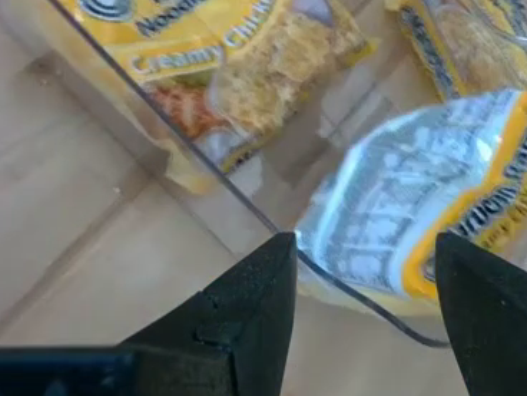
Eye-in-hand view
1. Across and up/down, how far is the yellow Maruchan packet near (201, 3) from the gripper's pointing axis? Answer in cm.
6.9 centimeters left and 5.5 centimeters up
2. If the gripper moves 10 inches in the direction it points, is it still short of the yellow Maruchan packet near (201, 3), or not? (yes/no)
No
